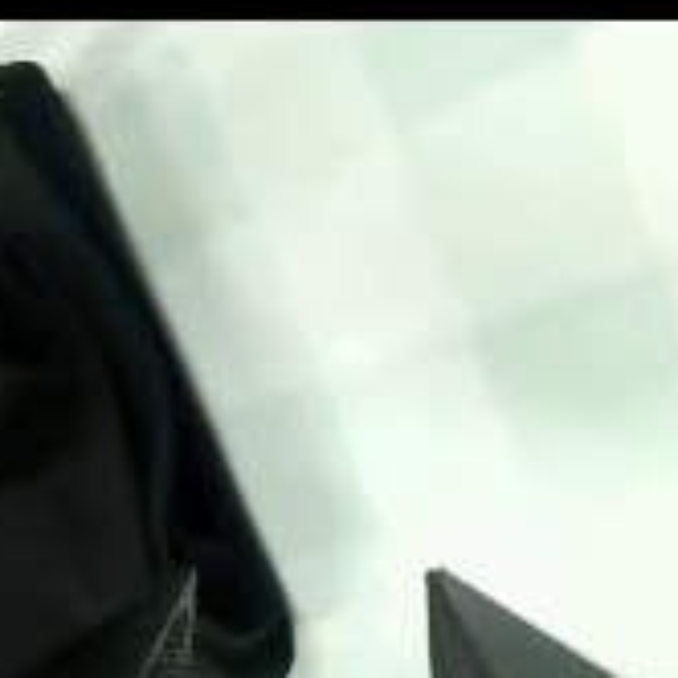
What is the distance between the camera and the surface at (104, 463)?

27 cm

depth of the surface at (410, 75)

19 cm

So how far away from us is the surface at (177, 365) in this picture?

26 cm

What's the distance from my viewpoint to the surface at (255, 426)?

25 cm

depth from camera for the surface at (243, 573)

26 cm

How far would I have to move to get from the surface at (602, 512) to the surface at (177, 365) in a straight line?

12 cm

